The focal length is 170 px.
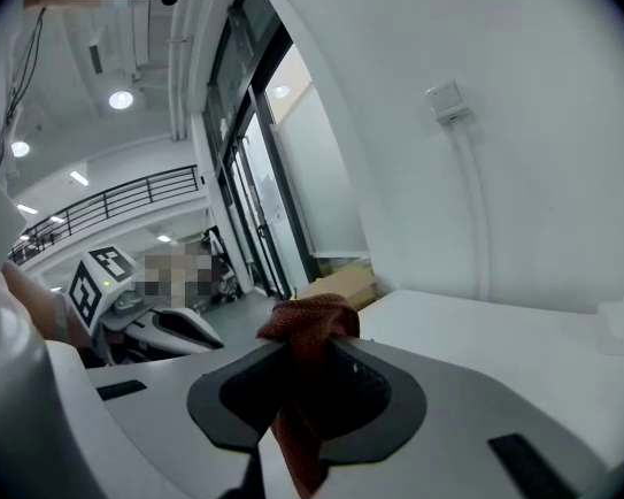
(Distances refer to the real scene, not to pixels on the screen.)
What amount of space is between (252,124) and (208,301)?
131.63 inches

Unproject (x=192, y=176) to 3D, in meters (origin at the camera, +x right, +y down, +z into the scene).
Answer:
(-3.285, -2.023, 4.015)

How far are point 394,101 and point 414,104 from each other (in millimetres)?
60

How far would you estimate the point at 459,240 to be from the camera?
1.254 ft

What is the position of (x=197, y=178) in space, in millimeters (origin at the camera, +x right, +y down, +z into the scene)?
(-3141, -1948, 4049)

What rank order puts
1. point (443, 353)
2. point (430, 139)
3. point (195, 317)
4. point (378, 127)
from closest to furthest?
point (195, 317) < point (443, 353) < point (430, 139) < point (378, 127)

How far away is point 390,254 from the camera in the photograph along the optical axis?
0.562 meters

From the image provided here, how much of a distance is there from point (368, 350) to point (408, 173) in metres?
0.510

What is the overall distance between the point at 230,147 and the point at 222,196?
1514mm

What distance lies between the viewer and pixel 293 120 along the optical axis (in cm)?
118.2

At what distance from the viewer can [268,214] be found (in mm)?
1981

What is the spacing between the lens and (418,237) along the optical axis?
47.4cm

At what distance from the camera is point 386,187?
19.75 inches

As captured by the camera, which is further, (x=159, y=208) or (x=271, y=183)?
(x=159, y=208)

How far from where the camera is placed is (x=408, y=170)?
43.3 cm

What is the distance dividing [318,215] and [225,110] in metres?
2.303

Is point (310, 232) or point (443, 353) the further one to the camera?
point (310, 232)

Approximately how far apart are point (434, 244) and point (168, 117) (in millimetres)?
5977

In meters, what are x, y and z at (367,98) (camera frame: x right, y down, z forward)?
(0.173, -0.469, 0.427)

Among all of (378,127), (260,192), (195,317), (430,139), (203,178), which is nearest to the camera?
(195,317)

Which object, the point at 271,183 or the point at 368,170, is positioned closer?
the point at 368,170

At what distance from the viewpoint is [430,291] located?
0.486 m

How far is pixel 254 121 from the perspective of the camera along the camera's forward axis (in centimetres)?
159.6
